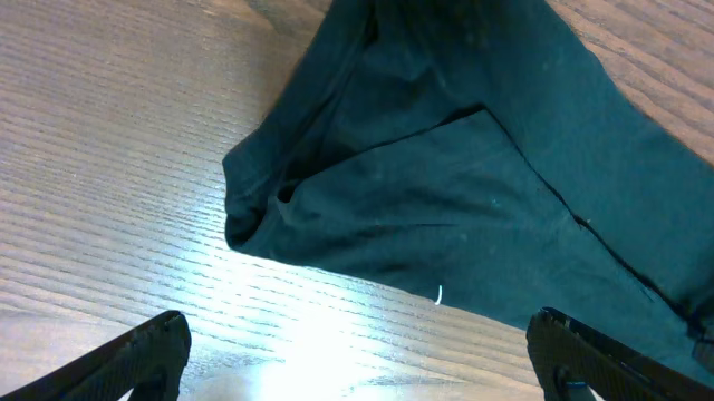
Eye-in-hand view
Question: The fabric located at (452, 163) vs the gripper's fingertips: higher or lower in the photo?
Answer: higher

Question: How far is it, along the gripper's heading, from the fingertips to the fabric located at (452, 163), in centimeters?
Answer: 12.9 centimeters

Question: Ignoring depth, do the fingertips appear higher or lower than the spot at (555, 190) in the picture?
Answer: lower

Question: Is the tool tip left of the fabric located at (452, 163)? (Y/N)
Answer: Y

